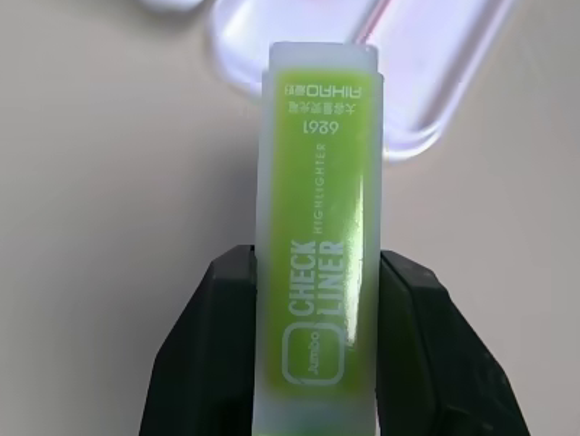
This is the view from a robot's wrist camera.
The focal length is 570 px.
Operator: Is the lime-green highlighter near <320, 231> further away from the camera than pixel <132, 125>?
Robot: No.
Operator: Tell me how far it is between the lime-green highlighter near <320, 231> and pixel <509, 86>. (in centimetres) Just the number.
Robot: 13.3
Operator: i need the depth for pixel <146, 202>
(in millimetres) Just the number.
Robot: 187
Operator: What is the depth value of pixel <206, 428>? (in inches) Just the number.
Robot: 2.8
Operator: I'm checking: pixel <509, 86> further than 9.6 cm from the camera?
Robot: Yes.
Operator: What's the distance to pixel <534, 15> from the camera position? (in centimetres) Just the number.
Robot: 21.7
